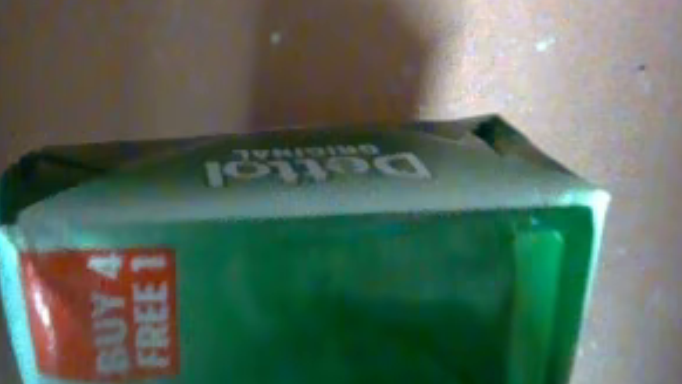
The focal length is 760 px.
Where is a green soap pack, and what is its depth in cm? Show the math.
Position in the image: (298, 293)
Edges: (17, 358), (573, 358)
Apparent span = 573 - 17 = 556 px
Physical span ~ 4.6 cm
Distance from the camera = focal length * physical span / apparent span = 760 * 4.6 / 556 = 6.3 cm
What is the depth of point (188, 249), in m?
0.059
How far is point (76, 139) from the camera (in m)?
0.104
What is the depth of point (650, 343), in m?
0.104
